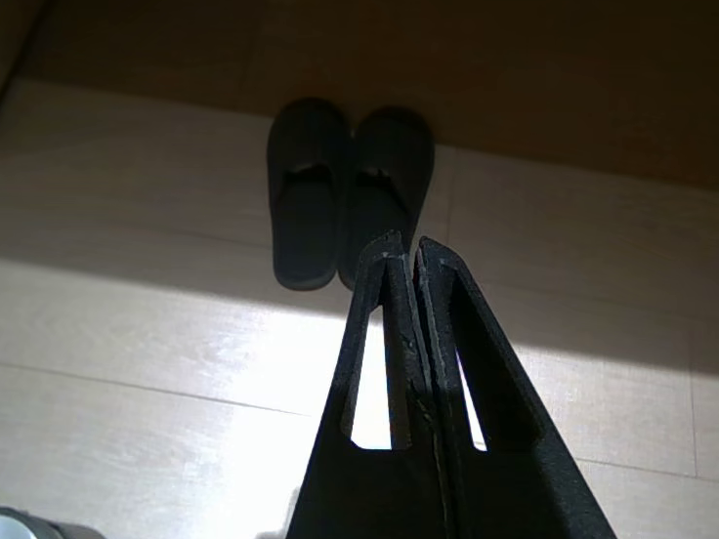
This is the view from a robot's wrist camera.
Say the depth of pixel x=24, y=221.
[1] 131 centimeters
[2] 77 centimeters
2
camera to pixel x=540, y=118 longer than camera to pixel x=702, y=477?
[1] Yes
[2] No
1
depth of pixel x=612, y=106
[1] 41 centimeters
[2] 89 centimeters
2
What distance is pixel x=370, y=171 from the camera at?
[1] 77 centimeters
[2] 137 centimeters
[3] 44 centimeters
[4] 243 centimeters
1
how far between pixel x=24, y=221 and pixel x=280, y=74
[1] 38 centimeters
[2] 82 centimeters
1
Estimate the real-world distance between pixel x=195, y=328 and pixel x=612, y=106.
[1] 64 centimeters
[2] 91 centimeters
[3] 45 centimeters
[4] 32 centimeters
1
Estimate the true distance between pixel x=370, y=171 and pixel x=702, y=477.
[1] 52 centimeters
[2] 26 centimeters
1
From the camera's point of view, is pixel x=195, y=328 or pixel x=280, y=74 farther away?
[1] pixel x=280, y=74
[2] pixel x=195, y=328
1
